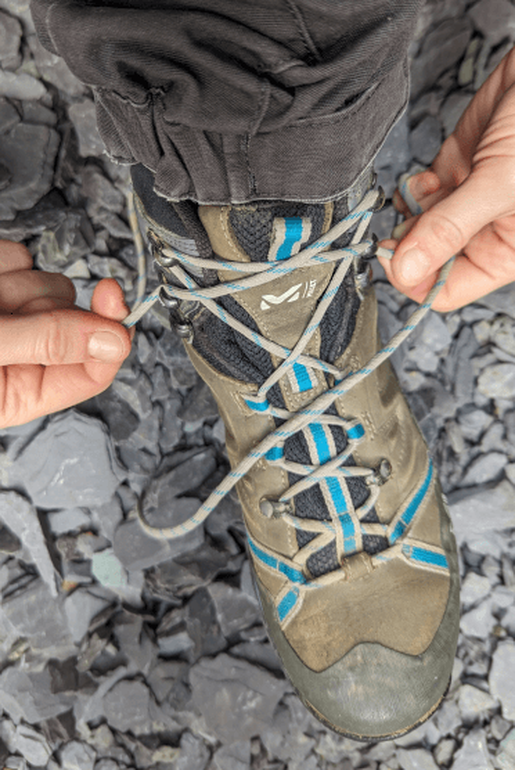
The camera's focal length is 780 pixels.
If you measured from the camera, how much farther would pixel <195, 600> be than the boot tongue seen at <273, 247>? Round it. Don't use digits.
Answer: fifteen centimetres
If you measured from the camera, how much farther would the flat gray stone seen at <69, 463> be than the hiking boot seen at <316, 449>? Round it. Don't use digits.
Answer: nine centimetres
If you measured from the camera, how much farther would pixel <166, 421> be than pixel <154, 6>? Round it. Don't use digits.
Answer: twenty-four centimetres
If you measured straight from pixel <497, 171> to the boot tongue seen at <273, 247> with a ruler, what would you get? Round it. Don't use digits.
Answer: eleven centimetres
